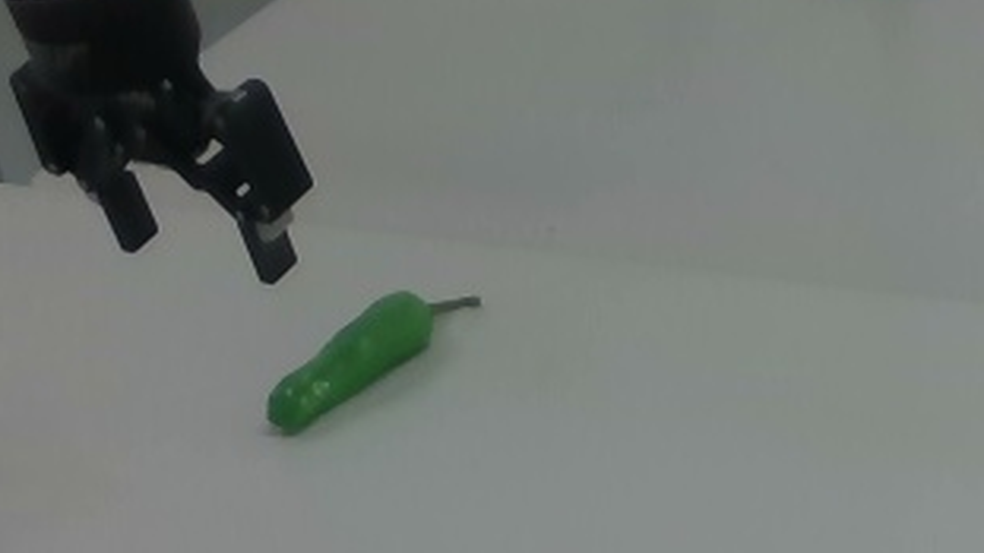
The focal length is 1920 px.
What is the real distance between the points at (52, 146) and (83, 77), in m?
0.102
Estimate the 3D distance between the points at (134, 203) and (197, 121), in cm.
11.0
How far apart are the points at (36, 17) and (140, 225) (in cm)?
16.0
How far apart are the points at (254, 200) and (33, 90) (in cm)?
12.8
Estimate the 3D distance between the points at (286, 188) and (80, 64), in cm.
10.4
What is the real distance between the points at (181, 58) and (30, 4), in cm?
6.7
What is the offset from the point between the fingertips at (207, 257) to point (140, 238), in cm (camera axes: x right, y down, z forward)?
-3.8, -1.0, 1.9
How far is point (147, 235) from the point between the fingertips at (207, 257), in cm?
4.3
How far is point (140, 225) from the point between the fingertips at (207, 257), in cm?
4.4
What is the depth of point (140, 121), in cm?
86.7
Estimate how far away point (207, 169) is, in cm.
87.5
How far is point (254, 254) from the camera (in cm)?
90.0
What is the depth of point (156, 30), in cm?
83.7
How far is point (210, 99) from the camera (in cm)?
85.4
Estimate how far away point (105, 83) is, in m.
0.838
